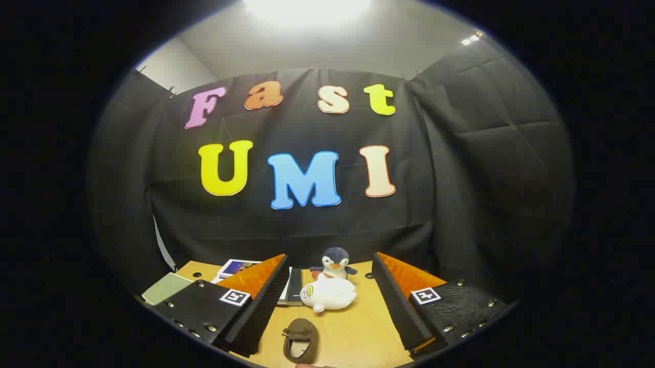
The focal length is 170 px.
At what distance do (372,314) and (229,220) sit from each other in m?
0.83

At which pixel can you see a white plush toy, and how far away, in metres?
[328, 295], 0.431 metres

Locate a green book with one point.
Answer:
(164, 288)

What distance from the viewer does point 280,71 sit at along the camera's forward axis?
2.689 ft

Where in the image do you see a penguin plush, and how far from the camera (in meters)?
(335,261), 0.529 meters

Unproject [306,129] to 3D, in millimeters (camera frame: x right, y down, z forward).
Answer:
(-136, -378, 833)

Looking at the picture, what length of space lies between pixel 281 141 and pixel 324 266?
2.303 feet

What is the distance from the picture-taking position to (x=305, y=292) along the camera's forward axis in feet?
1.54

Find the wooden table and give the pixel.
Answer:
[358, 332]

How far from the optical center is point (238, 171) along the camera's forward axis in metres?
0.79

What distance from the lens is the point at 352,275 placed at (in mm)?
702

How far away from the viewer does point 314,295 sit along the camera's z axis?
44.0 centimetres

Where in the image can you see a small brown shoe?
(300, 340)

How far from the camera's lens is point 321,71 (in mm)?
855

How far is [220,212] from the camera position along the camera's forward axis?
76.4 cm

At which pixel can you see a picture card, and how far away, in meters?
(235, 267), 0.573 meters

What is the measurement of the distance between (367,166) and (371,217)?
0.31m

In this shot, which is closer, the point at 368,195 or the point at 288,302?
the point at 288,302

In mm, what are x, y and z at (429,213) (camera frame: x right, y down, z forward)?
(572, 153, 869)

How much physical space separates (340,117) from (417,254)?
1.03m

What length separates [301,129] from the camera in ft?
2.72
